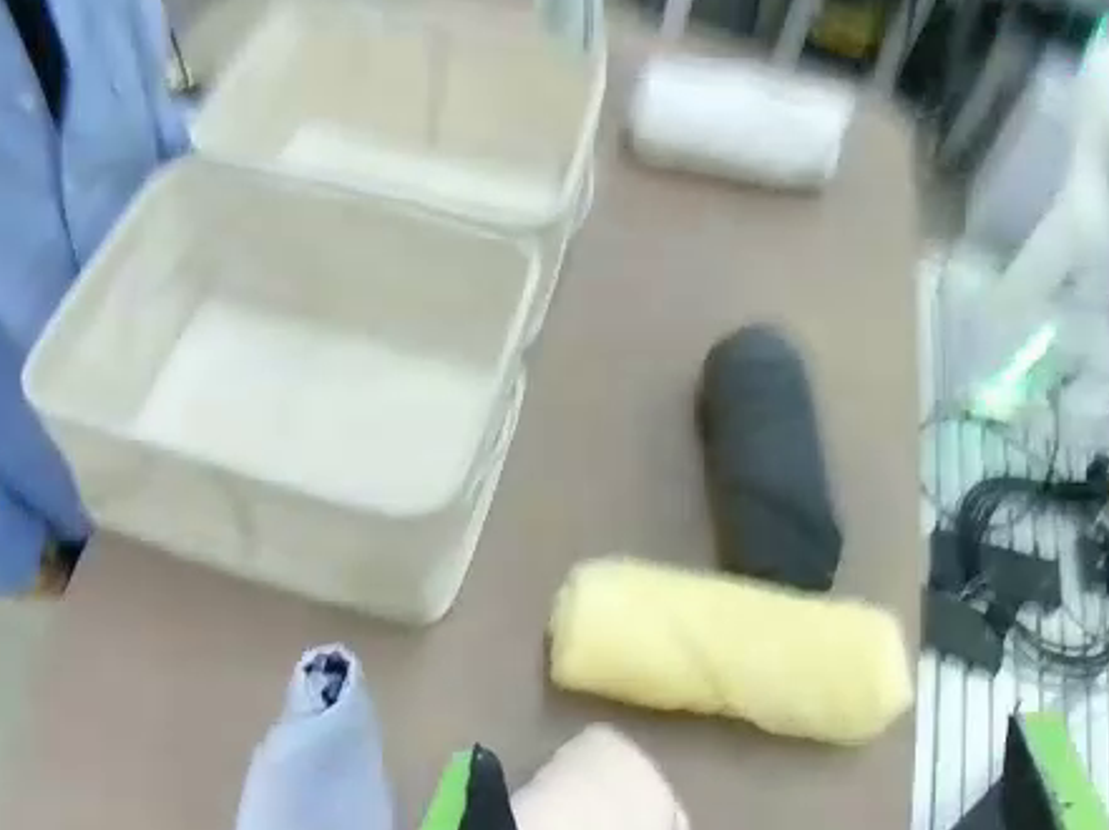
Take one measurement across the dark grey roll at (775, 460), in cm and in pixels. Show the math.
True size: about 8.5 cm
Endpoints: (705, 471), (821, 453)
Apparent size = sqrt((821 - 705)^2 + (471 - 453)^2) = 117 px
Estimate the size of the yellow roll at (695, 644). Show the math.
True size: about 22.9 cm
Endpoints: (552, 617), (910, 685)
Apparent size = sqrt((910 - 552)^2 + (685 - 617)^2) = 364 px
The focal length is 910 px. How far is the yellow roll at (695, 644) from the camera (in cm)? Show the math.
Distance from the camera = focal length * true size / apparent size = 910 * 22.9 / 364 = 57.2 cm
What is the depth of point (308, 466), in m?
0.602
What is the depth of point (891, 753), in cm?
60.7
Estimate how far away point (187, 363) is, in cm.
61.4
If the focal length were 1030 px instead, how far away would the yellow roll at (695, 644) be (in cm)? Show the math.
Distance from the camera = focal length * true size / apparent size = 1030 * 22.9 / 364 = 64.8 cm
